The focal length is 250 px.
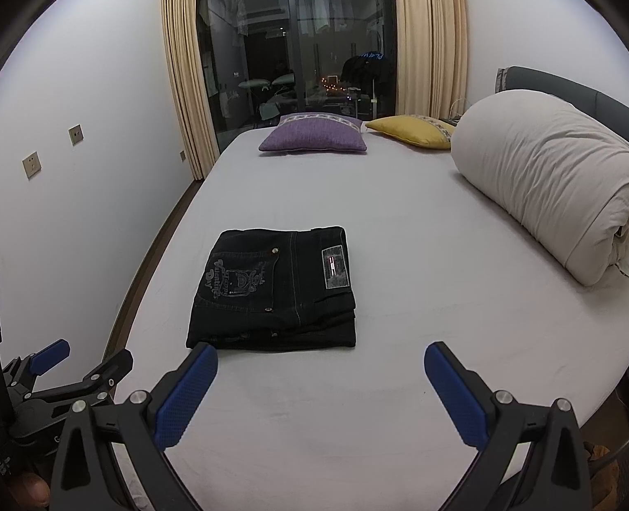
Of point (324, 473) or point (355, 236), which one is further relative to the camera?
point (355, 236)

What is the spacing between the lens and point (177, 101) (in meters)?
1.62

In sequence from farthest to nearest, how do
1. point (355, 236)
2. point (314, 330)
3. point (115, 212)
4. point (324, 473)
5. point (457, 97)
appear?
point (457, 97), point (115, 212), point (355, 236), point (314, 330), point (324, 473)

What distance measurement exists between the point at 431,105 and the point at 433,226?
2.37 meters

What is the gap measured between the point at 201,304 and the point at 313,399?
0.23 metres

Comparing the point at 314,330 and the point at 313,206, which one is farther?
the point at 313,206

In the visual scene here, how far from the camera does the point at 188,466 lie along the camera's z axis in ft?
0.71

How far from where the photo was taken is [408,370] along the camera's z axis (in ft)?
1.05

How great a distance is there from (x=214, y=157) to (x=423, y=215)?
2.10 m

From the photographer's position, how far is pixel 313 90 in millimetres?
2443

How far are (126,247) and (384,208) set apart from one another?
1509mm

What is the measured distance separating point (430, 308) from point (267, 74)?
11.136ft

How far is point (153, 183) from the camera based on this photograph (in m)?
1.54

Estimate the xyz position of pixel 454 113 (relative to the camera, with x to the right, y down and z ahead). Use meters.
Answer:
(1.531, -1.598, 2.169)

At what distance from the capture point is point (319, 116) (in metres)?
1.04

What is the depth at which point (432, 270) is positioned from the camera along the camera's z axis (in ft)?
1.53

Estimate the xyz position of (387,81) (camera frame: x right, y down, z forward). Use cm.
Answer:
(66.0, -163.0, 187.8)

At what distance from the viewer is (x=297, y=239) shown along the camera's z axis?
1.581 ft

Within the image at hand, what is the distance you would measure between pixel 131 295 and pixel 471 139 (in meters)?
1.90

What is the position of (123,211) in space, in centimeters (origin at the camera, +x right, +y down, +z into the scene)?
(-118.5, -29.1, 123.0)

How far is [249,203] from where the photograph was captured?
2.293ft

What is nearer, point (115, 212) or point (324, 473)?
point (324, 473)

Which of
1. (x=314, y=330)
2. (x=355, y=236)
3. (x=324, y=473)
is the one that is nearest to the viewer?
(x=324, y=473)
